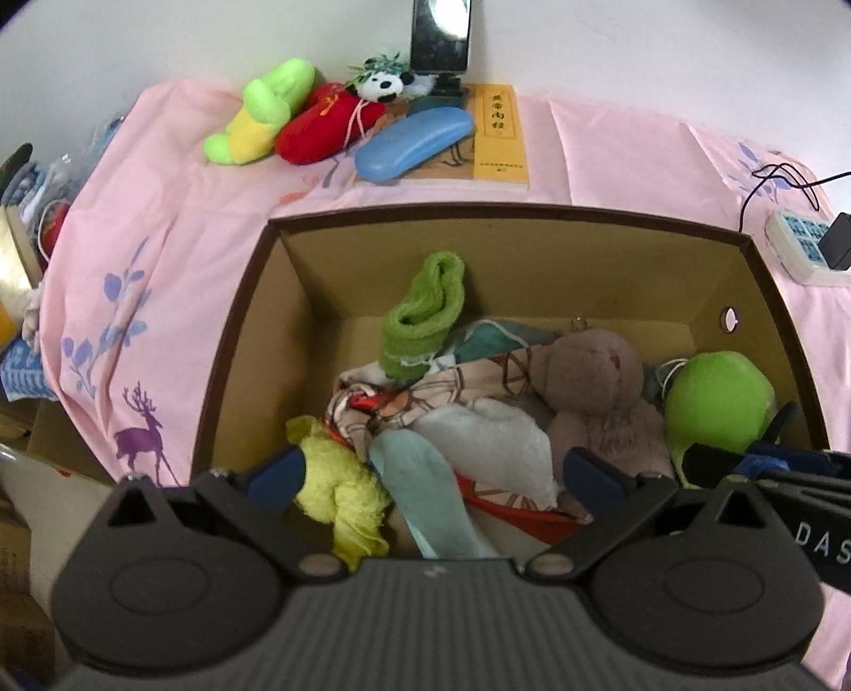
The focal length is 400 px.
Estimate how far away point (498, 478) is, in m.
0.180
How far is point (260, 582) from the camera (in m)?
0.050
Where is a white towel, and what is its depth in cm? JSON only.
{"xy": [484, 441], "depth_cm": 19.2}
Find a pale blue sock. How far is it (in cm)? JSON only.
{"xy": [431, 494], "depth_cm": 14.7}
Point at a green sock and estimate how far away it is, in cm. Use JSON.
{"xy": [425, 314], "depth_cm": 22.8}
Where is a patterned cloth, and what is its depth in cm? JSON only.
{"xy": [425, 399], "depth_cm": 22.1}
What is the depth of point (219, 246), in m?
0.355
